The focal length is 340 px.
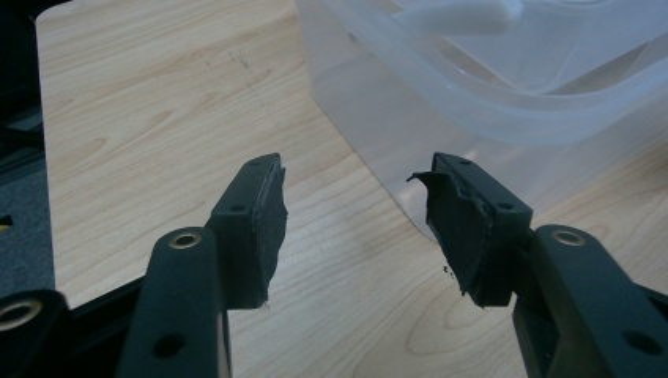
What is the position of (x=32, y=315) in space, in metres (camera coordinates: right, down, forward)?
(-0.052, 0.022, 0.059)

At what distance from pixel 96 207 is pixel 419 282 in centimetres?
20.1

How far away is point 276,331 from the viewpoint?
0.167 m

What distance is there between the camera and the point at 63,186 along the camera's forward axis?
226mm

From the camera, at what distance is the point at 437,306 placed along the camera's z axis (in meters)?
0.169

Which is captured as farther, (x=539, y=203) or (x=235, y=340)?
(x=539, y=203)

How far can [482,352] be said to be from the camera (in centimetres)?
15.6

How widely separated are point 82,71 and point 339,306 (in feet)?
0.998

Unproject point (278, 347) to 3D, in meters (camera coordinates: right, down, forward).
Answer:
(-0.027, 0.076, 0.163)

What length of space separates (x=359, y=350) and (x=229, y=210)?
11.3 cm

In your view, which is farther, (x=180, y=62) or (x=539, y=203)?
(x=180, y=62)

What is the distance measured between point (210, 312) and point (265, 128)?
7.82 inches

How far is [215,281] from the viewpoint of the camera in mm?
65

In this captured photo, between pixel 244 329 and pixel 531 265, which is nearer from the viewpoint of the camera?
pixel 531 265

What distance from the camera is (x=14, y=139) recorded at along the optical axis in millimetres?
1012

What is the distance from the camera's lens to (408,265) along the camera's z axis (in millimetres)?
181

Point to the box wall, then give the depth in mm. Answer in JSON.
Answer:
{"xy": [371, 118], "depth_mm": 192}

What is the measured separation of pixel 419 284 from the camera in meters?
0.175
